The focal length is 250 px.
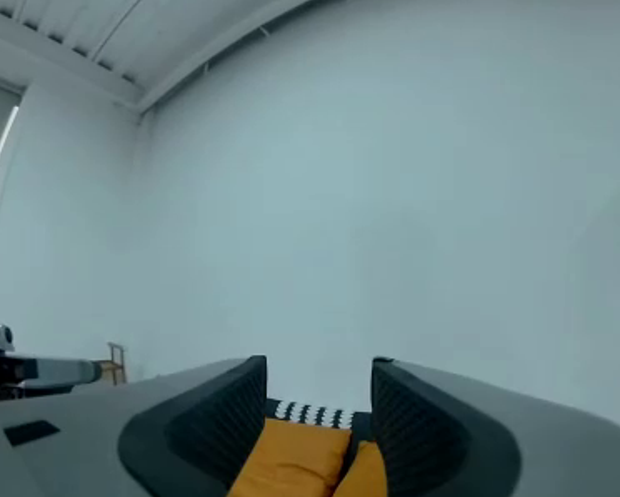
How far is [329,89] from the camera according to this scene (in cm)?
104.9

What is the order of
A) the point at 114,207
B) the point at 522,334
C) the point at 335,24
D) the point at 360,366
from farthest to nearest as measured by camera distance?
1. the point at 114,207
2. the point at 335,24
3. the point at 360,366
4. the point at 522,334

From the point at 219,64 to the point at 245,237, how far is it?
4.767 feet

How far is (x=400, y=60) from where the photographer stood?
89.3cm

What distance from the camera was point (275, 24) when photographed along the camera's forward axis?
1337 mm

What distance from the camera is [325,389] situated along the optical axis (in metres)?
0.870

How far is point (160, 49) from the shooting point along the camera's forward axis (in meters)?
1.453

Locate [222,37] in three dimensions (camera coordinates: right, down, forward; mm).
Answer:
(-593, -1384, 1292)

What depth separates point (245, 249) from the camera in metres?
1.143

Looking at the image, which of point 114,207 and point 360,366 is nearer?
point 360,366

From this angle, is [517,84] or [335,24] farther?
[335,24]

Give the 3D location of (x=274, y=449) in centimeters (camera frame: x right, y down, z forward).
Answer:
(-12.0, 66.1, 70.8)

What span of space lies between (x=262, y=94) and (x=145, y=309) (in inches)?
60.90

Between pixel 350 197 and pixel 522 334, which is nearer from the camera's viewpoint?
pixel 522 334

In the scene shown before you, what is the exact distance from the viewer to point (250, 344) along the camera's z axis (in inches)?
41.60

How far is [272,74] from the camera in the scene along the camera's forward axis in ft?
4.122

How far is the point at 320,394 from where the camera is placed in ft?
2.877

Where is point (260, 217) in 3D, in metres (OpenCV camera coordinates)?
(-0.225, -0.139, 1.126)

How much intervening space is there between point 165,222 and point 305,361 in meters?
1.247

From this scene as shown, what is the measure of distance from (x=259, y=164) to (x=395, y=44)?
2.886 ft

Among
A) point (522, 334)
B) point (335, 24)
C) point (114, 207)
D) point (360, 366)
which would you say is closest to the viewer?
point (522, 334)

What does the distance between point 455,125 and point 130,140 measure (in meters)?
2.414

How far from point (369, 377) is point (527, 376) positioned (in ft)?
1.665
